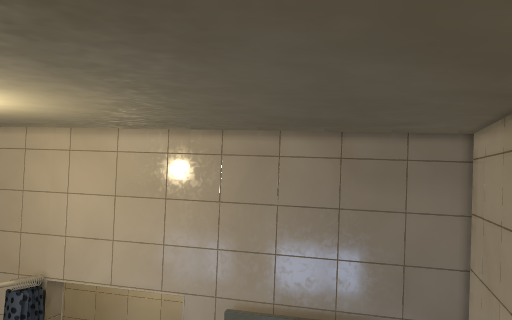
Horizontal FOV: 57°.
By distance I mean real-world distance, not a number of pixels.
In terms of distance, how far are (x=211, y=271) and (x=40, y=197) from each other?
0.914 meters

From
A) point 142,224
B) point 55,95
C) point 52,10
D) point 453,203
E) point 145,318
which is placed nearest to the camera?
point 52,10

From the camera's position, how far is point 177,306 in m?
3.137

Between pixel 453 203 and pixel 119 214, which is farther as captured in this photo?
pixel 119 214

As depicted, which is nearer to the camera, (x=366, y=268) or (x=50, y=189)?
(x=366, y=268)

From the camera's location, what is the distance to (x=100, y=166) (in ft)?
7.112

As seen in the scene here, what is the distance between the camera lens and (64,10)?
542mm

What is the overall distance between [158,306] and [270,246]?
1.553m

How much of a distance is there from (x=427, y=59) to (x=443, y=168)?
1.181 meters

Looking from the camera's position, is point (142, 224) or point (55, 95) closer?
point (55, 95)

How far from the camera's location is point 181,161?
206.1cm

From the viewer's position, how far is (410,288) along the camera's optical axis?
179.1 centimetres

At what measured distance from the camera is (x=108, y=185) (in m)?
2.153

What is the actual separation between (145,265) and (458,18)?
1.831 m

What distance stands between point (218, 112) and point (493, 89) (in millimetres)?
767

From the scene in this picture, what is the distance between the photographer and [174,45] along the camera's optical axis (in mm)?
676

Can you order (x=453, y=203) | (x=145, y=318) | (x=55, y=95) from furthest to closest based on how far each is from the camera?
(x=145, y=318)
(x=453, y=203)
(x=55, y=95)

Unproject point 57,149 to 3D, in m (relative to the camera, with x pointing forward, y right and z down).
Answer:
(2.234, -0.933, -0.049)

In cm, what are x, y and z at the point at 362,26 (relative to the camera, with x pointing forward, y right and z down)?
(55.7, 12.5, -15.6)

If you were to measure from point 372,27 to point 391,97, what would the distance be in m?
0.505

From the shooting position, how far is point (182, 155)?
6.762 feet

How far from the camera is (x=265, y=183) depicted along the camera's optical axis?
77.04 inches

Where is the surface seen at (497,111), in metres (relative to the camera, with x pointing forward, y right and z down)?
(1.180, 0.599, -0.120)
